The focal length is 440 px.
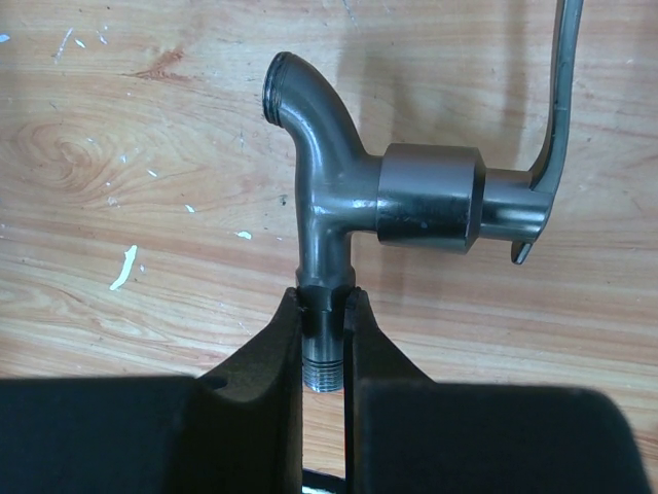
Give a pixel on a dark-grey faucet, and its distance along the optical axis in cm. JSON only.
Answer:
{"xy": [334, 201], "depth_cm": 11.9}

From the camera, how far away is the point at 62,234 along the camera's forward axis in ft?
0.723

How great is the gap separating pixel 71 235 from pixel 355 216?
16.5cm

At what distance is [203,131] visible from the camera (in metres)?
0.174

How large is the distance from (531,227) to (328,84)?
0.065 m

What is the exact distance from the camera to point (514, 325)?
0.170m

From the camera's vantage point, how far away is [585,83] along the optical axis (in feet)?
0.424

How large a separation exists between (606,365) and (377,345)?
4.78 inches

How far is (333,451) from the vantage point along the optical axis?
0.231m

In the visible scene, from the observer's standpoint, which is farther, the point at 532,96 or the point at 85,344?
the point at 85,344

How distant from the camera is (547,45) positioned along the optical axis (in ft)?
0.421

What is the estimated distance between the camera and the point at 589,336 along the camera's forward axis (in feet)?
0.534

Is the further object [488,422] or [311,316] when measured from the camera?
[311,316]

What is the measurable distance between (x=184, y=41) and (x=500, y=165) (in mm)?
120

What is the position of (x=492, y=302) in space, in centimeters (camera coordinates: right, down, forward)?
(6.4, 2.1, 16.8)

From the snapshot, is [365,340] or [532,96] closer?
[365,340]

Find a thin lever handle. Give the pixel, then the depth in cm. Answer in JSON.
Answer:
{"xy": [559, 103], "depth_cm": 10.8}

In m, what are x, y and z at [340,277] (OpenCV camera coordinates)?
(0.004, 0.009, 0.132)

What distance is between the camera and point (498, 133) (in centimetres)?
14.3
